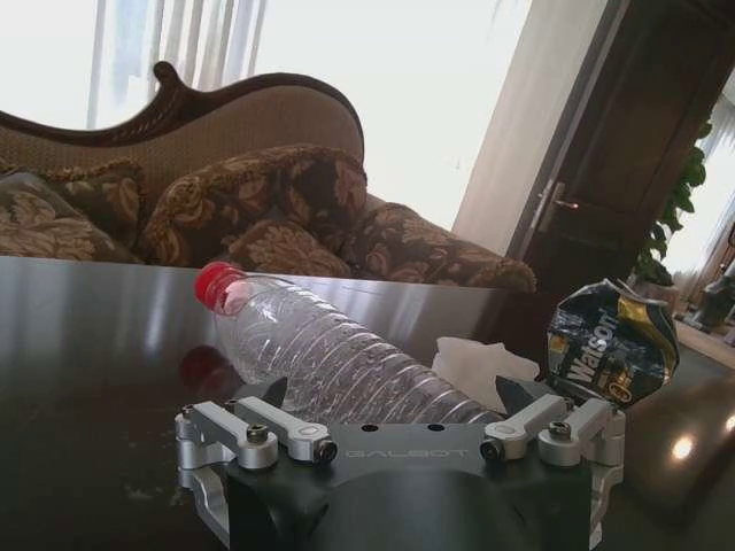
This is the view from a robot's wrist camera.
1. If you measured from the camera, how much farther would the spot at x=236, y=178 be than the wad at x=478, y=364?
1.05 m
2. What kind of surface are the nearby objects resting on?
A dark, shiny tabletop
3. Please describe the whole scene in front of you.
My gripper is over a dark, glossy table that holds a clear plastic bottle with a red cap, a crumpled white piece that looks like tissue, and a crushed black can. Behind the table is a sofa with a carved wooden frame and floral cushions, in front of bright curtained windows. A dark wooden door and some green leaves are visible on the right.
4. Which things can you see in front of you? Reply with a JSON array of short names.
["plastic bottle", "crushed can", "crumpled white tissue", "table", "sofa", "cushions", "curtains", "door", "plant"]
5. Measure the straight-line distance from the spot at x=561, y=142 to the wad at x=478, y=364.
1.98 m
